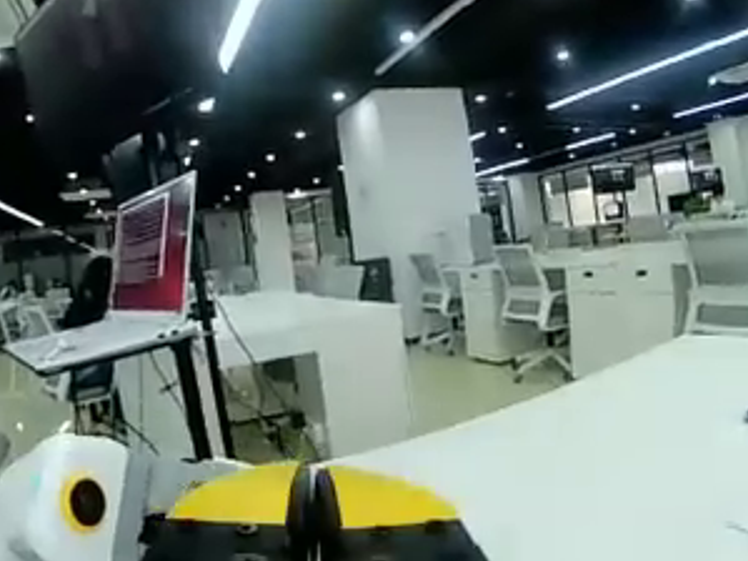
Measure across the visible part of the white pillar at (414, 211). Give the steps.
Real size ≈ 120.0 cm
Opposite edges: (349, 219), (475, 204)
Size in pixels = √((475 - 349)² + (219 - 204)²) = 127 px
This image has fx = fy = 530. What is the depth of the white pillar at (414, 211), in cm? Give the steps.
Depth = focal length × real size / size in pixels = 530 × 120.0 / 127 = 500.8 cm
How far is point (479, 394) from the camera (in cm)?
306.0
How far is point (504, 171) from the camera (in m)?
5.251
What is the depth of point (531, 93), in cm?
504.5
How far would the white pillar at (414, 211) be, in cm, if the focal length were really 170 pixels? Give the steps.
Depth = focal length × real size / size in pixels = 170 × 120.0 / 127 = 160.6 cm
